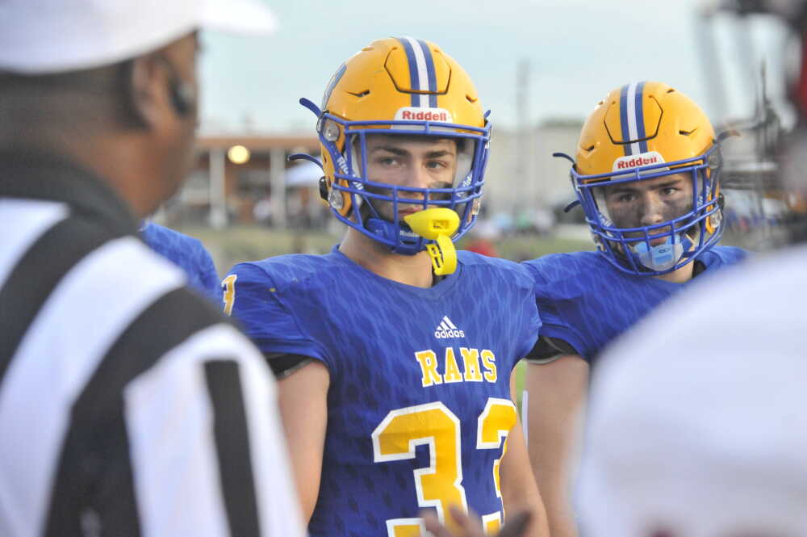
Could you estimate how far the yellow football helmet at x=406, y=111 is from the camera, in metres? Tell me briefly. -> In camera coordinates, the yellow football helmet at x=406, y=111 has a depth of 2.067 m.
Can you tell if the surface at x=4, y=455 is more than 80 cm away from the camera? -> Yes
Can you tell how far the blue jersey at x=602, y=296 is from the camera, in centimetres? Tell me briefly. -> The camera sees the blue jersey at x=602, y=296 at a depth of 228.0 cm.
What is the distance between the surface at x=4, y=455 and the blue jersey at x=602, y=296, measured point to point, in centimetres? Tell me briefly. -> The distance of the surface at x=4, y=455 from the blue jersey at x=602, y=296 is about 120.2 cm.
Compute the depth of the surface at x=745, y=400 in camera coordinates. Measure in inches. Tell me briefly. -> The z-distance from the camera to the surface at x=745, y=400 is 45.2 in.
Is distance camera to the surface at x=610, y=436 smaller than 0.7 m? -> No
